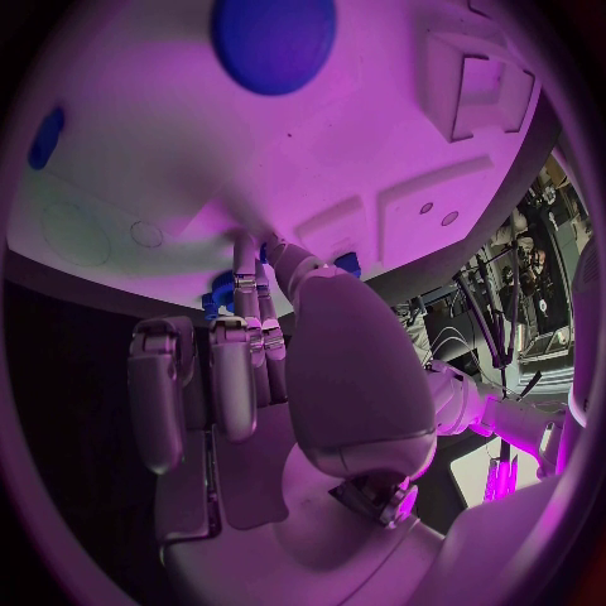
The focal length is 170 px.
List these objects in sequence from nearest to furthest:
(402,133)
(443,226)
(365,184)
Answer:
(402,133) < (365,184) < (443,226)

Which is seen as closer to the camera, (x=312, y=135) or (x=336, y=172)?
(x=312, y=135)

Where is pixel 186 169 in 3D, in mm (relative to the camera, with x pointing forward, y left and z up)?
(62, 55, 52)

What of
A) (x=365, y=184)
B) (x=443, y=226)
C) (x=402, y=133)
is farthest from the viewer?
(x=443, y=226)

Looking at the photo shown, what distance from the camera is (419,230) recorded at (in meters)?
0.143

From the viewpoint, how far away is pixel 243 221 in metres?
0.104

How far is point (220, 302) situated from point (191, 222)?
0.087m

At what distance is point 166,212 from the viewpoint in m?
0.076

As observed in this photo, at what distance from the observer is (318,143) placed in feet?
0.231

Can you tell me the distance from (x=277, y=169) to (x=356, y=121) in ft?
0.149

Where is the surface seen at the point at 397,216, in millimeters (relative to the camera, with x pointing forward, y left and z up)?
(119, -82, 57)

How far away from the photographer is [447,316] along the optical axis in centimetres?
103.1

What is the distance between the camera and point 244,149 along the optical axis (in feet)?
0.211

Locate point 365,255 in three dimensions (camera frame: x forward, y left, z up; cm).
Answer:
(17.1, -7.2, 4.0)

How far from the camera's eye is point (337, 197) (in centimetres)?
10.4

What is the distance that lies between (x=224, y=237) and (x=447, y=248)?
330 millimetres

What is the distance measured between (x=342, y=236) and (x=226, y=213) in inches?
3.48

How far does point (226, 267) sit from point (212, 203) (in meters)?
0.061

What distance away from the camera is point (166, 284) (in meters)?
0.135

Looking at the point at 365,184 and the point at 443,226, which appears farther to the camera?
the point at 443,226

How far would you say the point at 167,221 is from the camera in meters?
0.082

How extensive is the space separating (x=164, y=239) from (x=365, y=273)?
0.729 feet

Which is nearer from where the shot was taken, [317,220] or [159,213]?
[159,213]
